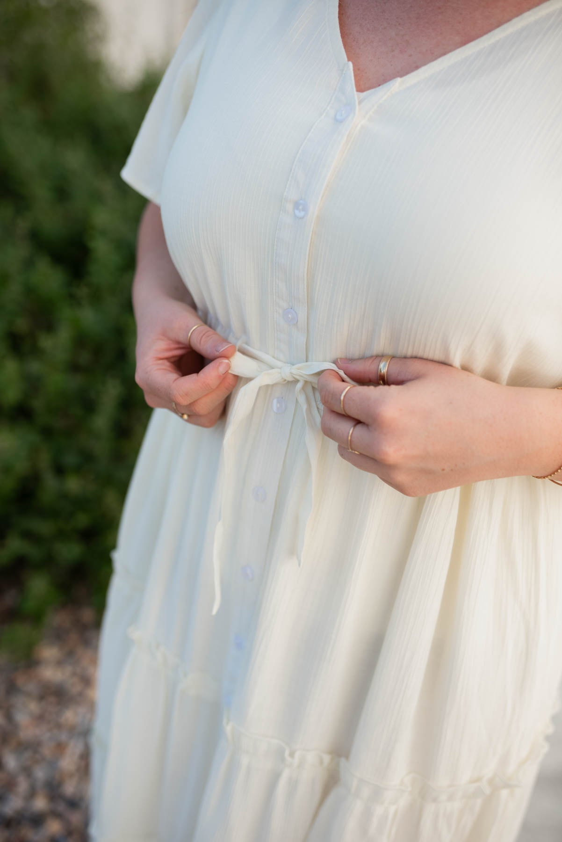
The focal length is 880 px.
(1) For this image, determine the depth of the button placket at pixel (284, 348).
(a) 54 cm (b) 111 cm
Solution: (a) 54 cm
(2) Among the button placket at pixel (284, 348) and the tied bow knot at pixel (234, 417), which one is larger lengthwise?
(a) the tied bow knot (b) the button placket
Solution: (b) the button placket
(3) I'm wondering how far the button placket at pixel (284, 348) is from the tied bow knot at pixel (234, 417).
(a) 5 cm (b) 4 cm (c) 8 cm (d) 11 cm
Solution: (a) 5 cm
